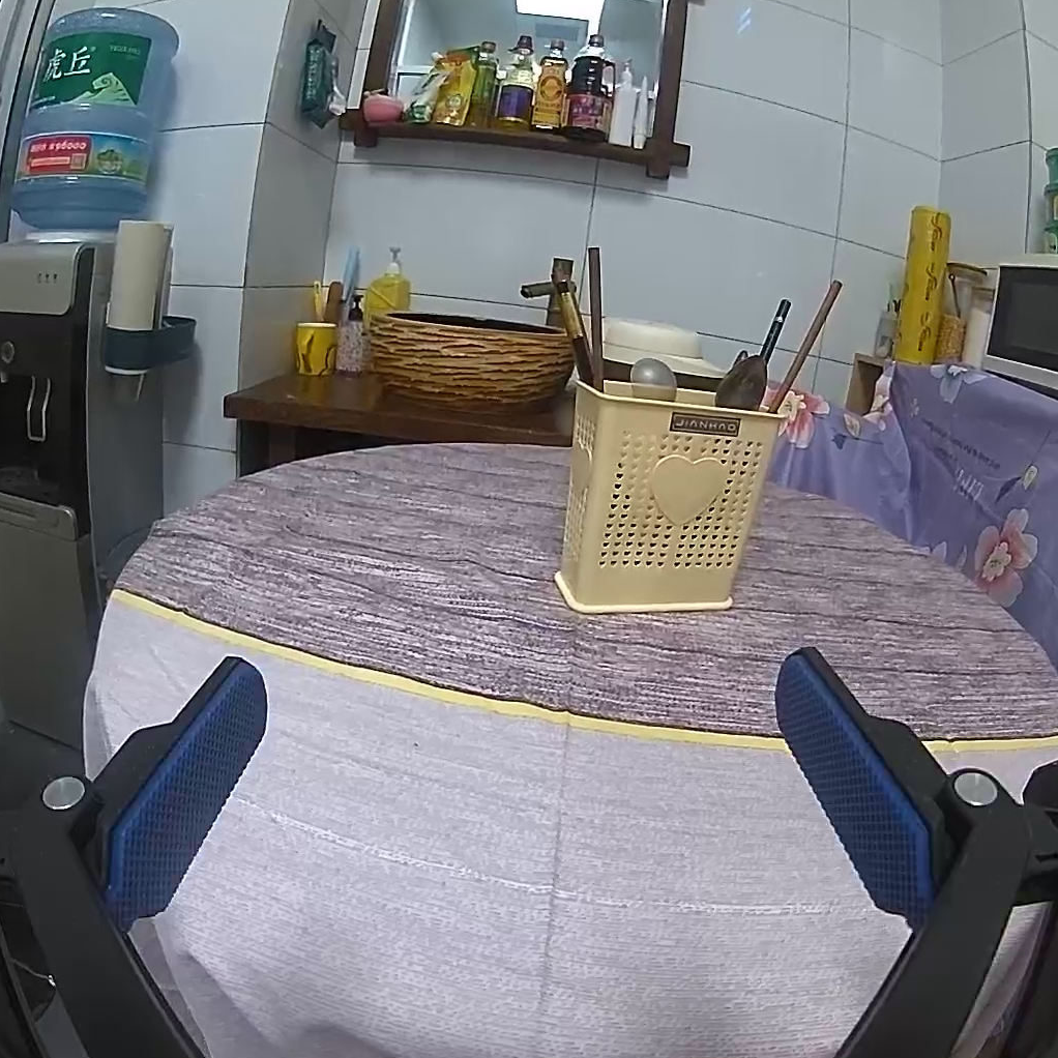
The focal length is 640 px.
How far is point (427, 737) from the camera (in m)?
0.294
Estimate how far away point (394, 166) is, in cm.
130.5
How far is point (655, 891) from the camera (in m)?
0.212
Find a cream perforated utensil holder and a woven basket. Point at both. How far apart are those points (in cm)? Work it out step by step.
Cream perforated utensil holder: pixel (666, 479), depth ≈ 41.8 cm
Woven basket: pixel (436, 358), depth ≈ 99.9 cm
Gap in the image plane ≈ 30.0 cm
Depth gap = 99.9 − 41.8 = 58.1 cm
Straight-line distance = √(gap in the image plane² + depth gap²) = √(30.0² + 58.1²) = 65.4 cm
